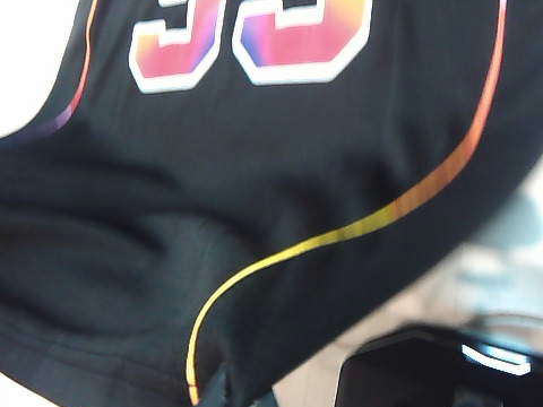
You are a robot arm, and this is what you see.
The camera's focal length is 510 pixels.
Report the depth value at the spot at (205, 98).
a: 17.2 centimetres b: 24.1 centimetres c: 47.5 centimetres d: 33.8 centimetres
d
Depth to the spot at (339, 111), please.
a: 12.3 centimetres b: 18.0 centimetres c: 26.3 centimetres
c
Relative to the spot at (387, 166), how far back does the spot at (234, 126) sit?
a: 20.6 centimetres b: 12.3 centimetres c: 4.4 centimetres d: 7.4 centimetres
d
Please tell me the depth of the spot at (412, 258) as seen from the camera.
a: 14.2 centimetres b: 22.6 centimetres
b
Estimate depth: the spot at (487, 195).
a: 36.3 centimetres b: 62.5 centimetres c: 21.1 centimetres d: 12.3 centimetres
c
From where this photo was taken, how far away is the spot at (128, 300)?
a: 31.4 centimetres b: 15.9 centimetres
a
